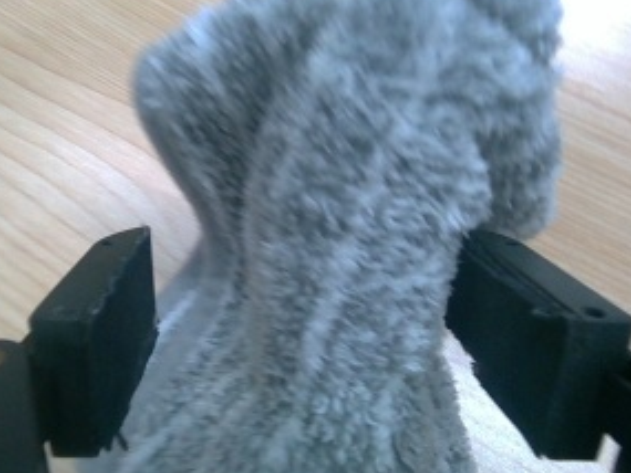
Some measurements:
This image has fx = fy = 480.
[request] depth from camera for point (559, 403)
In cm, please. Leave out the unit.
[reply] 7.2
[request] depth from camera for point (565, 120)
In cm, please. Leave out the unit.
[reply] 18.6
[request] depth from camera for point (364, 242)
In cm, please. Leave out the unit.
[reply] 7.2
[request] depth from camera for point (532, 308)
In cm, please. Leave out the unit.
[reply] 7.5
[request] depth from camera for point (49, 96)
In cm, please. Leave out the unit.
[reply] 17.3
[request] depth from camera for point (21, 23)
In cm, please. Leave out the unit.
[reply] 18.6
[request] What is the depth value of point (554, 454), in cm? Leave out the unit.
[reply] 7.4
